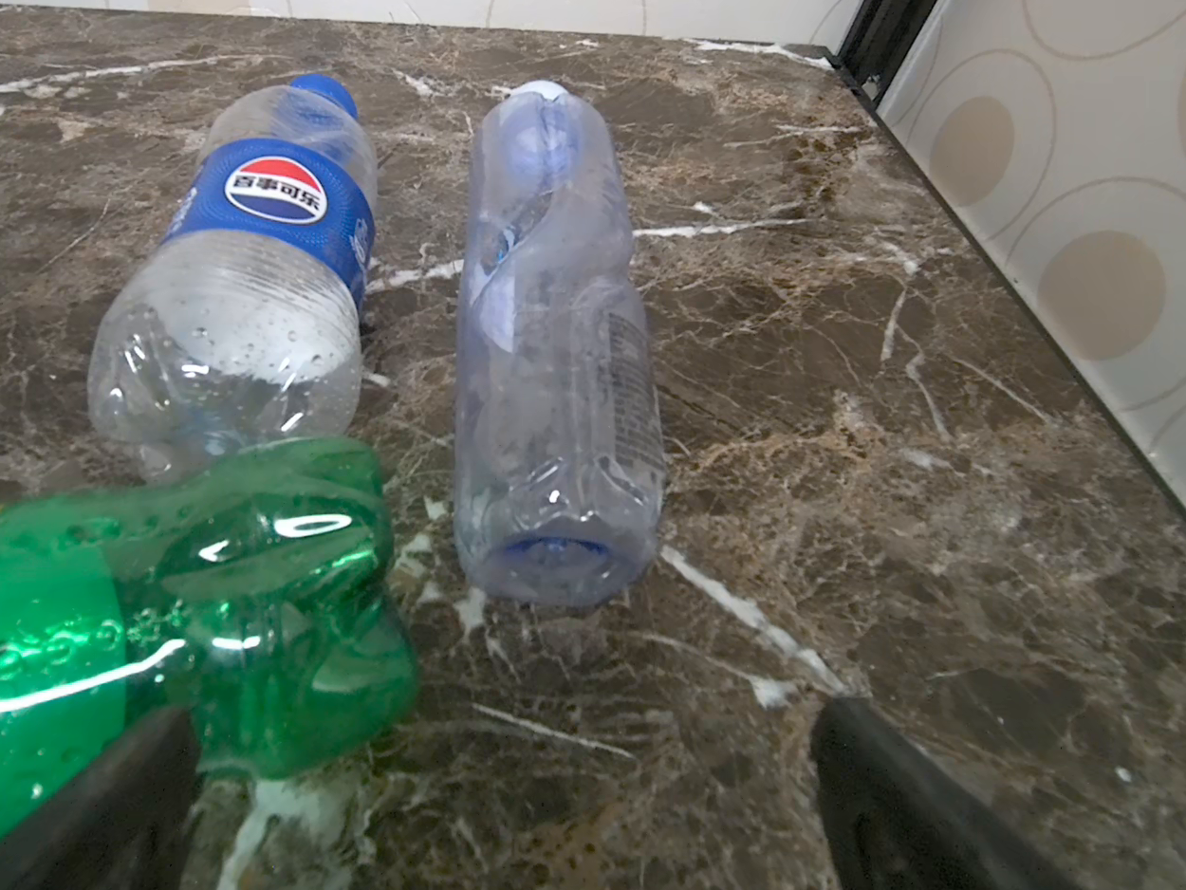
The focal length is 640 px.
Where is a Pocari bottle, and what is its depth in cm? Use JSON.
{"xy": [560, 451], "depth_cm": 14.0}
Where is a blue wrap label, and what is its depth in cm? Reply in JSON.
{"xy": [275, 190], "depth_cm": 17.3}
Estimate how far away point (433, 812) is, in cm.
14.2
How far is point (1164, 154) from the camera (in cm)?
27.5
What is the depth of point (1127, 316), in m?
0.289
